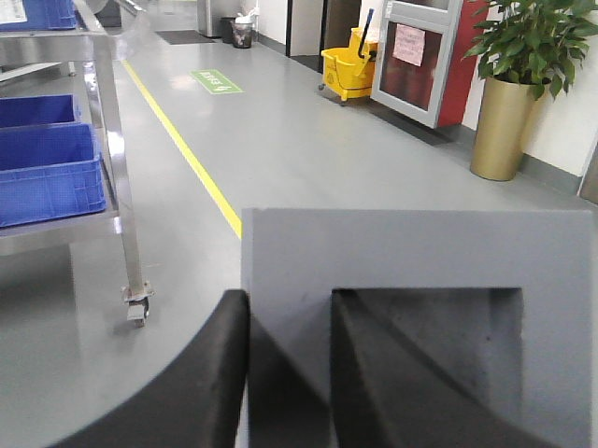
(1) From this vantage point, how far off is the surface at (462, 364)?
Solution: 0.13 meters
(2) What's the depth to the surface at (18, 334)?
Solution: 1.43 meters
(3) The surface at (317, 172) — depth?
Solution: 2.57 meters
(4) Say the depth of the surface at (220, 102).
Solution: 3.60 meters
(5) How far does the camera sit from the surface at (487, 164)?
Solution: 2.55 meters
